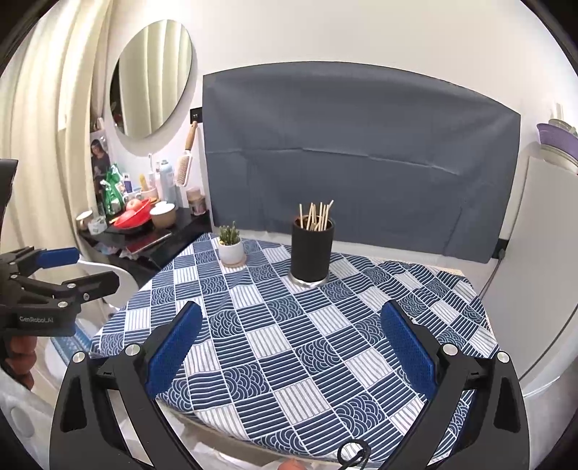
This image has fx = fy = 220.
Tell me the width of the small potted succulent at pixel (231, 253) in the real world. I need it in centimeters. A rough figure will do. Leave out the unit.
7
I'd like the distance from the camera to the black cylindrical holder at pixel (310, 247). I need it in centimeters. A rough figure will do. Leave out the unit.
55
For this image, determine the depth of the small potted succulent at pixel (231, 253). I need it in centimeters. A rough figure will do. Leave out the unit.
63
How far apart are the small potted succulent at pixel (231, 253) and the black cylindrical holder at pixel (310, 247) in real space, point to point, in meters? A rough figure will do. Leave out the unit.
0.23
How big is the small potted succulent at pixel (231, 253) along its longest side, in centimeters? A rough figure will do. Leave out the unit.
12
